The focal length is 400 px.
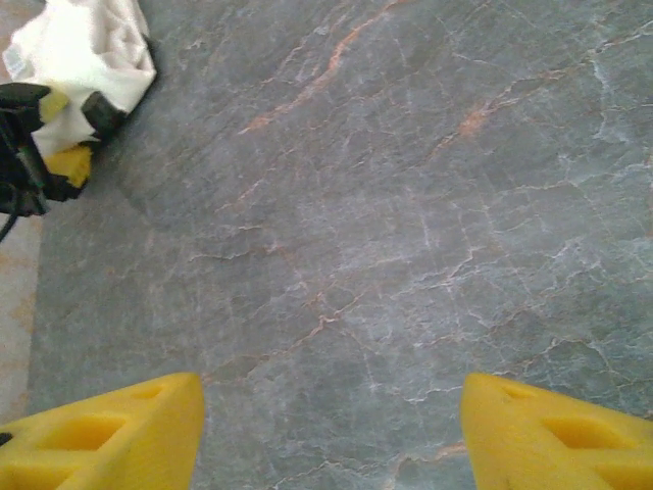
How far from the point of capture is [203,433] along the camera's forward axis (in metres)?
0.316

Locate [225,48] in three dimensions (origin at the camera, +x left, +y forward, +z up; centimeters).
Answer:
(9.1, 34.5, 16.8)

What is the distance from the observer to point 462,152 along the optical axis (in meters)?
0.224

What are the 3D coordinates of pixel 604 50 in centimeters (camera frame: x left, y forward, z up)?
(-13.3, 19.2, 9.3)

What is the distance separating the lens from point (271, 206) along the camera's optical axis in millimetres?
299

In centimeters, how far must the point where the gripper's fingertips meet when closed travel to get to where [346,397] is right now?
16.9

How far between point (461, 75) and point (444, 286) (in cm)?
12.2

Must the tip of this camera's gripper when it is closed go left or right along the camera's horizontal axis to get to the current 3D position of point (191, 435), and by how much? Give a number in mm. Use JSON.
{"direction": "left", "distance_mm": 31}

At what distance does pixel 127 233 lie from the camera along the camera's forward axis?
40.2cm

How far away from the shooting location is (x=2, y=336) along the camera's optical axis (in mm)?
542

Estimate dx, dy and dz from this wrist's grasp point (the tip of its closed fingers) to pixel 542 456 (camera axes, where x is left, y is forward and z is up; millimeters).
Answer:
(-32, -34, 3)

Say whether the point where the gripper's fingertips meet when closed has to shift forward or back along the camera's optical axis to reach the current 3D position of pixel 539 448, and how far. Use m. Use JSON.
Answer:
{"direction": "back", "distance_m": 0.032}

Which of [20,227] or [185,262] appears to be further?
[20,227]

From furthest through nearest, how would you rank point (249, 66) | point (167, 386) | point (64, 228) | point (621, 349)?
point (64, 228), point (249, 66), point (621, 349), point (167, 386)

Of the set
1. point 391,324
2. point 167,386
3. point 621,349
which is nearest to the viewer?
point 167,386

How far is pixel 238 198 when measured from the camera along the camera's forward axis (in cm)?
31.9

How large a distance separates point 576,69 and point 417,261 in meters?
0.126

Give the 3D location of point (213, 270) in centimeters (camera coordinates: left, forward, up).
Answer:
(9.6, 32.7, -2.3)

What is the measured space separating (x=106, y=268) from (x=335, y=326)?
28.7 cm

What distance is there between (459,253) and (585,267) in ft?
0.195

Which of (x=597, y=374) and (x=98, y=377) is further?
(x=98, y=377)

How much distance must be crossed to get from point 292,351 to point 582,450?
0.230m

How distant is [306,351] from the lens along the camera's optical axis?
0.884 feet

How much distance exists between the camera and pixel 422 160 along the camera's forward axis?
237 mm

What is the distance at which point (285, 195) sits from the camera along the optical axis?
0.293 m

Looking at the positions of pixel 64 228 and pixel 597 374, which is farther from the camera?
pixel 64 228

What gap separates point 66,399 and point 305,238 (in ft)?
1.193
